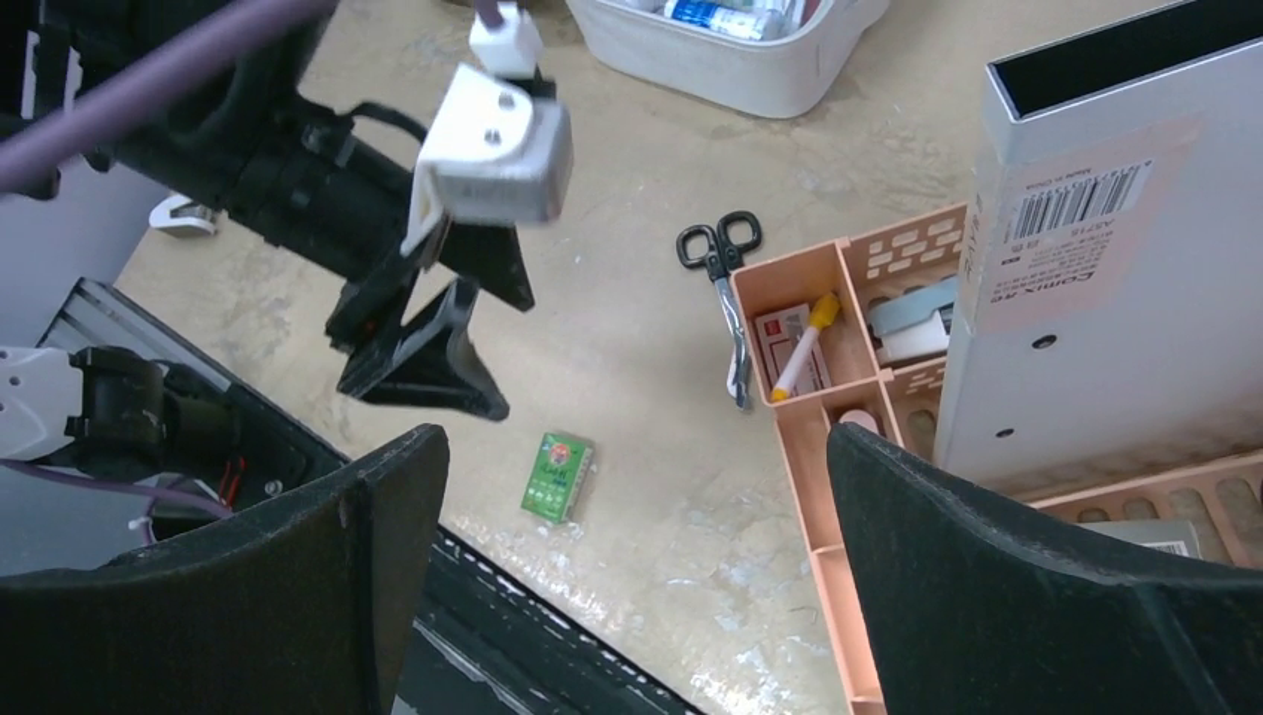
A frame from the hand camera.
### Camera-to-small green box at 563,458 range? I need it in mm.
460

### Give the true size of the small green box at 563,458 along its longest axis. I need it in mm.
59

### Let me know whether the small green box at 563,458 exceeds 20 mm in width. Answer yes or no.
yes

